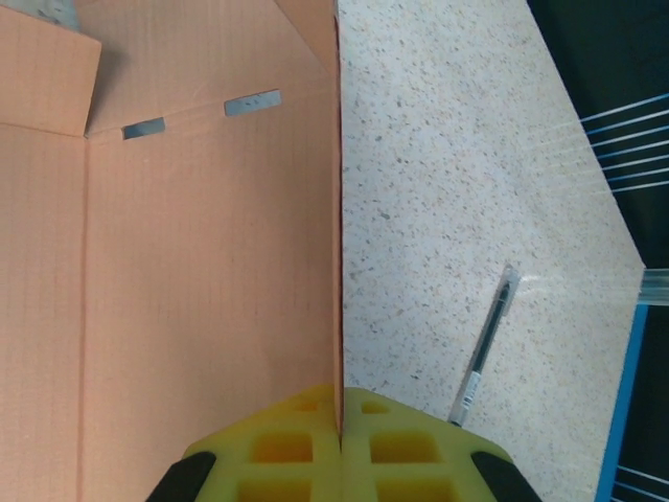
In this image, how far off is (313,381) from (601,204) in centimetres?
47.4

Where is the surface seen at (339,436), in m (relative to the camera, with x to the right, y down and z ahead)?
(0.001, 0.030, 0.068)

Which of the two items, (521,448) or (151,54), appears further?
(521,448)

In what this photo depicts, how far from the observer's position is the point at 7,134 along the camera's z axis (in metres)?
0.14

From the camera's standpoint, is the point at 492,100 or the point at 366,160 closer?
the point at 366,160

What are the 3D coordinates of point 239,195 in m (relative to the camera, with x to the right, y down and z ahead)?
(-0.030, -0.019, 0.126)

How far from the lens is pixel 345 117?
232 mm

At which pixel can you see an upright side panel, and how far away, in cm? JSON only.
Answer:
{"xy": [209, 263], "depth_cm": 12.9}

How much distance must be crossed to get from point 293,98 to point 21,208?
100 mm

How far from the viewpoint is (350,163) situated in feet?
0.77

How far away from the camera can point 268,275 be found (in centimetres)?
12.2

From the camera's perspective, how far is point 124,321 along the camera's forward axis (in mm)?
139

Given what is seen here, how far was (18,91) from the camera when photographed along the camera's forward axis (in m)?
0.13

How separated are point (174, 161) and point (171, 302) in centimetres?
4.6

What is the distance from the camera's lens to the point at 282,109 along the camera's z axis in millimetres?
123

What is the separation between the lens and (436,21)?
28.8 centimetres

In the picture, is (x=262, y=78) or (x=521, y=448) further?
(x=521, y=448)

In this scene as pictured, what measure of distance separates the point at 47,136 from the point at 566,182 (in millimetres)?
425
